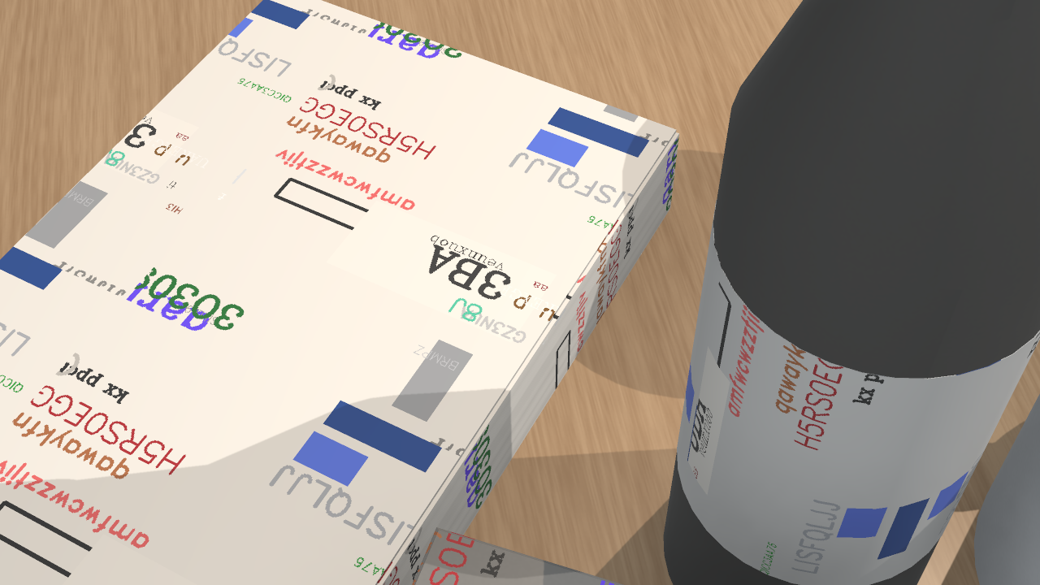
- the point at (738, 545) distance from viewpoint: 28 cm
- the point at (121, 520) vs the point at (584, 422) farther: The point at (584, 422)
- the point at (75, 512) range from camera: 30 cm
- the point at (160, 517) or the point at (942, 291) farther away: The point at (160, 517)
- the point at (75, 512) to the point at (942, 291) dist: 19 cm
